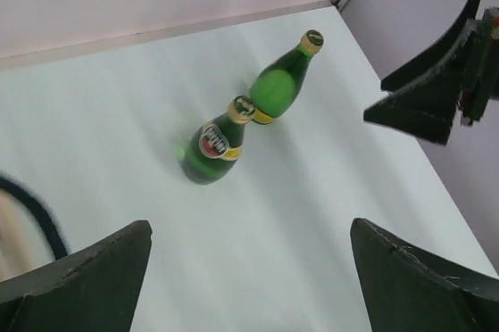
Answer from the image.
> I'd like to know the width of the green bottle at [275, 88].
Roughly 54 mm
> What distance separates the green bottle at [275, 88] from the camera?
Roughly 505 mm
